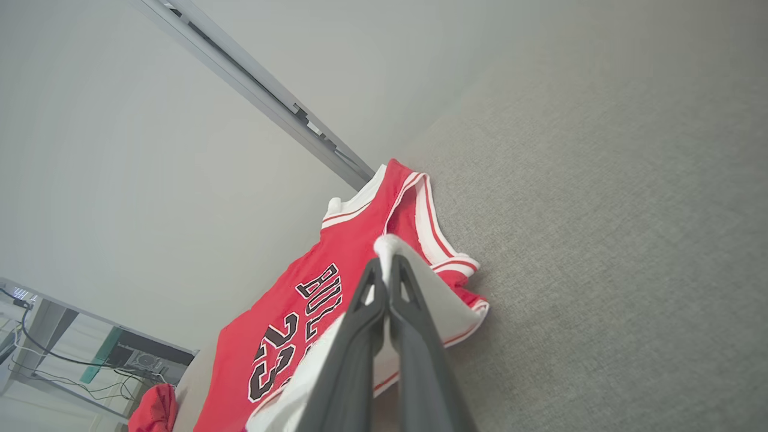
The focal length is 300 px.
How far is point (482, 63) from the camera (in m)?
0.634
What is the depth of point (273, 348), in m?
0.346
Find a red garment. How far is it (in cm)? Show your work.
Pixel: (161, 402)
Opposite edges: (137, 408), (177, 408)
Size in pixels = 177 - 137 = 40 px
Physical size: about 6.2 cm
Distance from the camera = focal length * physical size / size in pixels = 300 * 6.2 / 40 = 46.5 cm
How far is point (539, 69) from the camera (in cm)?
32.3
